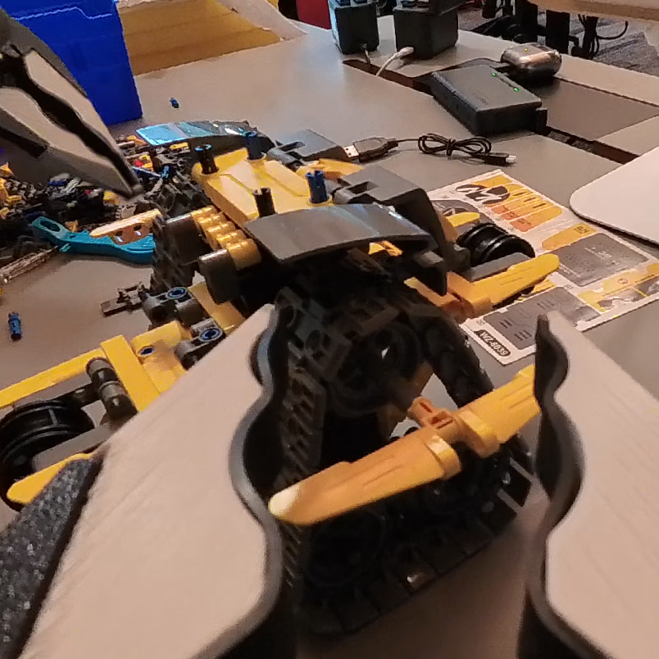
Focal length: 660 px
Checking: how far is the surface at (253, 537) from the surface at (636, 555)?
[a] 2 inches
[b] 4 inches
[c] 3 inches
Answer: a
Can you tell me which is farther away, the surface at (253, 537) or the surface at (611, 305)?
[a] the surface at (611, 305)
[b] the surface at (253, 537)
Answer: a
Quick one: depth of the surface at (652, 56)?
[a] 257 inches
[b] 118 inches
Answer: b
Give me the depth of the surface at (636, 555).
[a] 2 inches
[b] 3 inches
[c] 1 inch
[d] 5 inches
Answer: b
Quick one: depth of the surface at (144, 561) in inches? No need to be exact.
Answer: 3 inches
